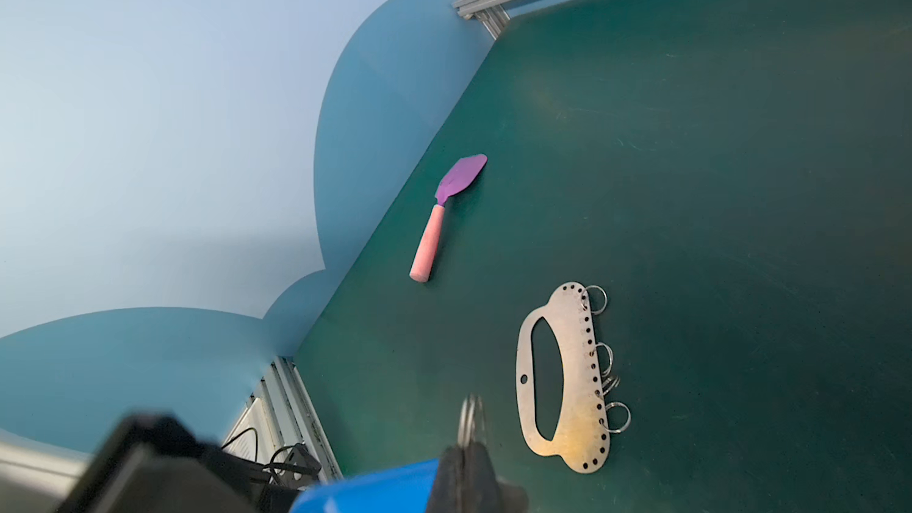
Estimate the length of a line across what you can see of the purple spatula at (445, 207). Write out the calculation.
Real span: about 19.7 cm
Opposite edges: (411, 277), (471, 156)
Apparent span = sqrt((471 - 411)^2 + (277 - 156)^2) = 135 px
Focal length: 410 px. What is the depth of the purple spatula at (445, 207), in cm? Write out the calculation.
Depth = focal length * real span / apparent span = 410 * 19.7 / 135 = 59.8 cm
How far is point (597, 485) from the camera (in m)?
0.295
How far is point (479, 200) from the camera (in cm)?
56.3
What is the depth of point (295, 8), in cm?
63.2
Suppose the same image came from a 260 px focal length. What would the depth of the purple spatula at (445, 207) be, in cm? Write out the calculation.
Depth = focal length * real span / apparent span = 260 * 19.7 / 135 = 37.9 cm
